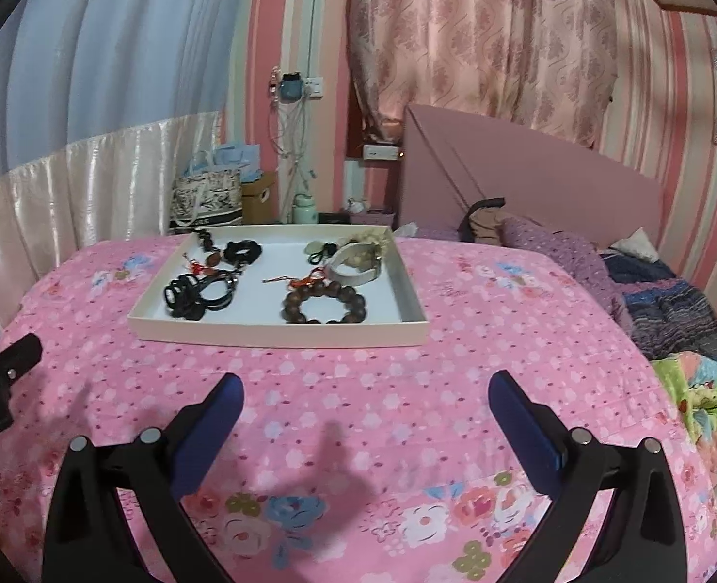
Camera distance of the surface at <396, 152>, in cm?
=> roughly 115.0 cm
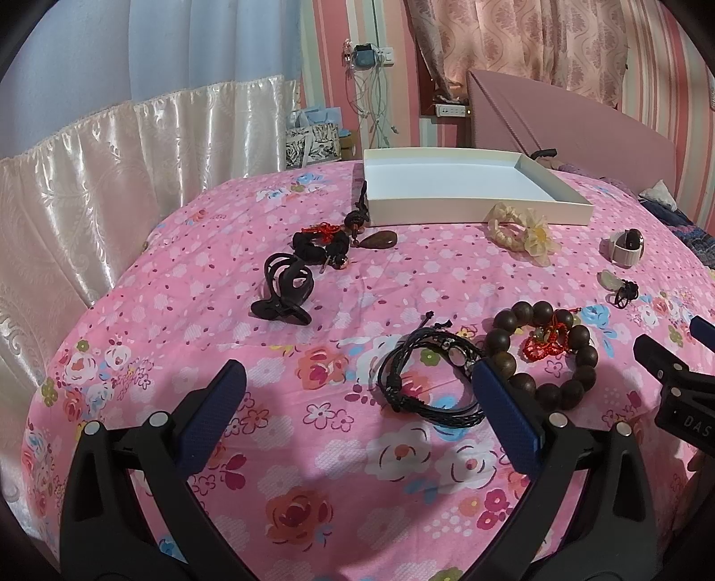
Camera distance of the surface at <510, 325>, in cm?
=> roughly 17.4 cm
